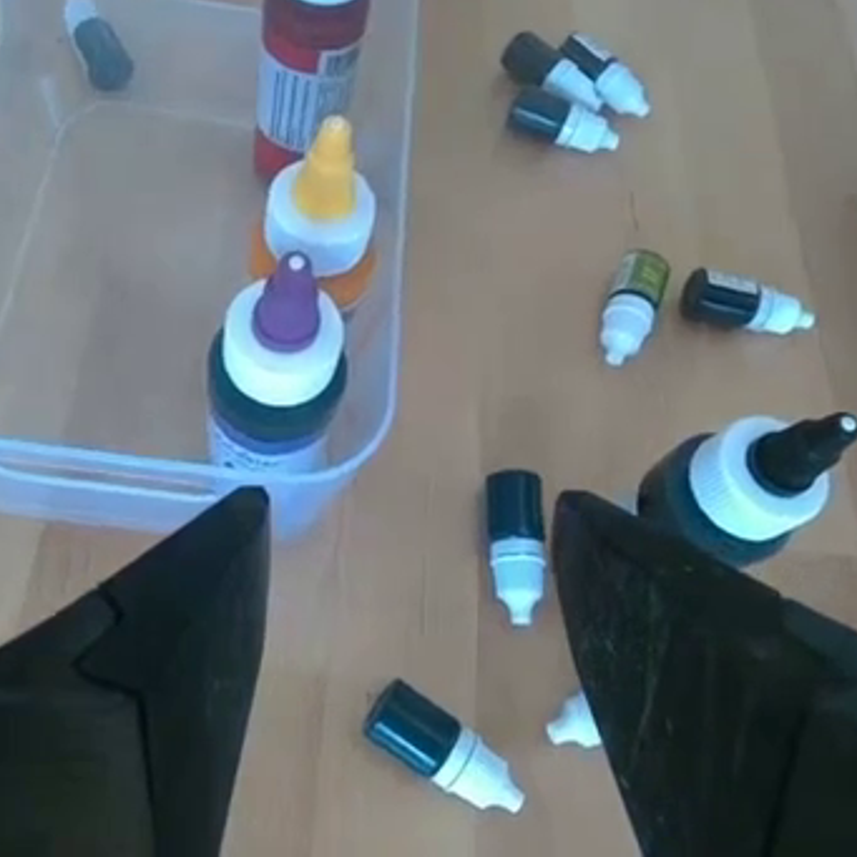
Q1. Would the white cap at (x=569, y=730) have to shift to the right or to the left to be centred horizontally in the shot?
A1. Left.

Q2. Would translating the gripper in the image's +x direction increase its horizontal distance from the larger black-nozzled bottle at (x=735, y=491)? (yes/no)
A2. No.

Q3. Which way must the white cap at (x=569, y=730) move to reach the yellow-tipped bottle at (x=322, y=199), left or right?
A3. Left.

